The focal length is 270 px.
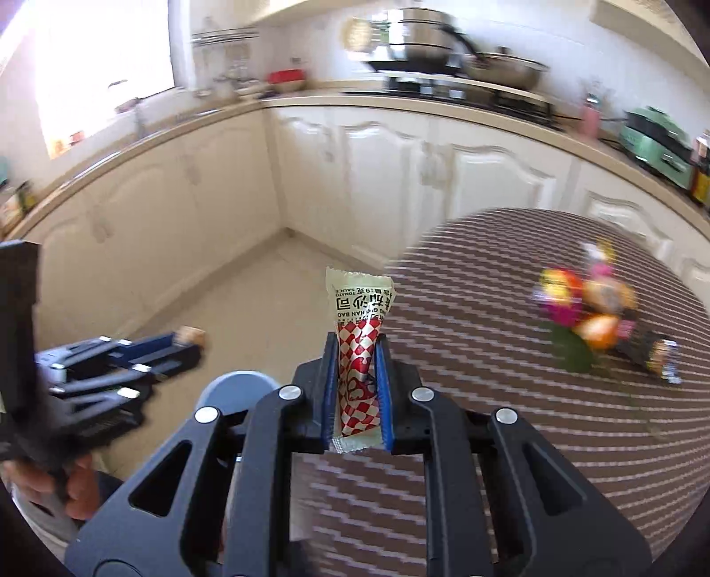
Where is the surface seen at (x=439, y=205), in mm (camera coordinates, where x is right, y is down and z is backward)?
(260, -215, -820)

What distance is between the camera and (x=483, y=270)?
0.231 meters

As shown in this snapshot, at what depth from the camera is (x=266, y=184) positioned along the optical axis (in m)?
1.259

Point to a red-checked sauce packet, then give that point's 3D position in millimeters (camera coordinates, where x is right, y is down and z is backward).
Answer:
[358,355], at (1, 34, -111)

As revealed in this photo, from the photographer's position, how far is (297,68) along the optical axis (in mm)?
1441

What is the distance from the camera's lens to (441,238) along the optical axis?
0.274 metres

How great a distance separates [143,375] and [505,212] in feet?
1.300

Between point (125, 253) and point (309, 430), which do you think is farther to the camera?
point (125, 253)

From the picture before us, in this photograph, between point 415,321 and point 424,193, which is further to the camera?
point 424,193

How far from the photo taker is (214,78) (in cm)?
116.6

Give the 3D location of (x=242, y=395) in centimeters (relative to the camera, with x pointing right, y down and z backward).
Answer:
(-32.8, 34.7, -67.5)

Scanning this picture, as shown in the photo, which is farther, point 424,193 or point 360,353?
point 424,193

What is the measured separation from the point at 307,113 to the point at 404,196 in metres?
0.512

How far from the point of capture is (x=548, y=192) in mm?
563

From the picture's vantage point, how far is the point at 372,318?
0.115m

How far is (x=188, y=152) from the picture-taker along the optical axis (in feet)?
2.815

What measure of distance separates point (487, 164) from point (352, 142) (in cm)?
47.8

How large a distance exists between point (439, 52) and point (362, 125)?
436 mm
